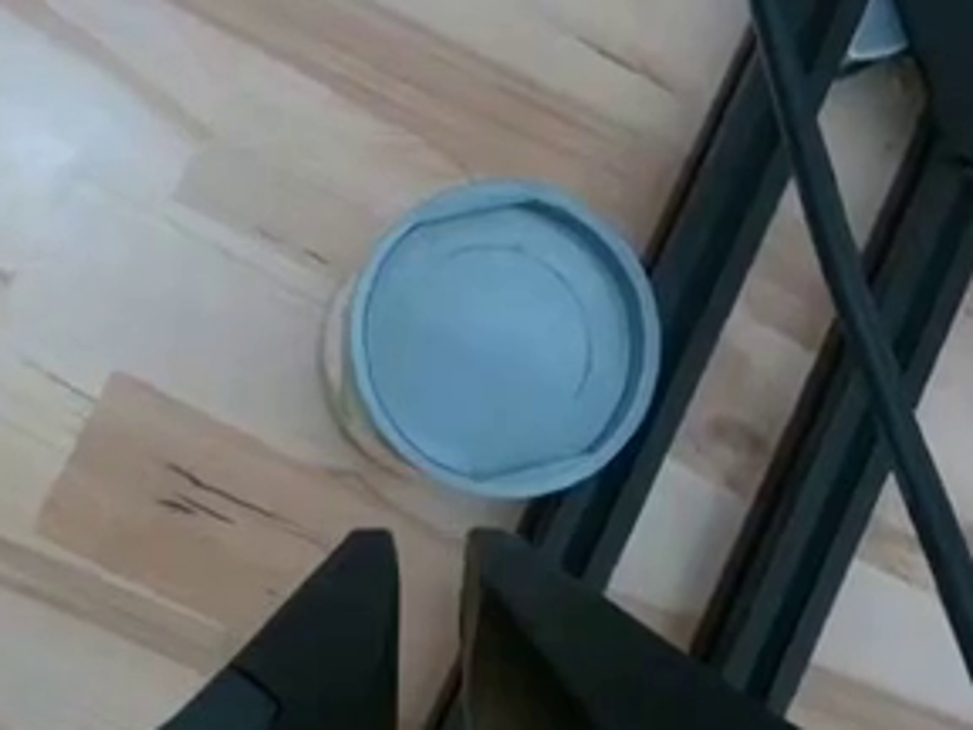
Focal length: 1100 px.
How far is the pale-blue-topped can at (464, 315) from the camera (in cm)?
22.1
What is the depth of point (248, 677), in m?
0.074
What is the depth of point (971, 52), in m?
0.274
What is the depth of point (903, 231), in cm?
28.0
